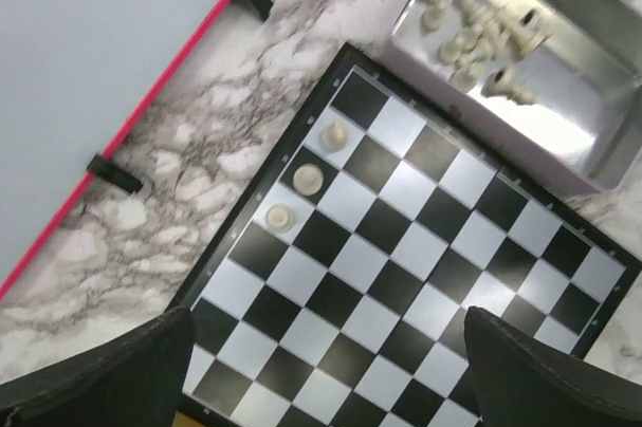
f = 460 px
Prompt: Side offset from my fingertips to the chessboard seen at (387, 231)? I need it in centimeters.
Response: right: 4 centimetres

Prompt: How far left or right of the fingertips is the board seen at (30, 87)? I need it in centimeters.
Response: left: 17 centimetres

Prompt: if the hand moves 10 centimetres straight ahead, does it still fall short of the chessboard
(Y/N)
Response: Y

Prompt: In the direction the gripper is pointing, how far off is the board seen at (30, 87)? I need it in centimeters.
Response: about 15 centimetres

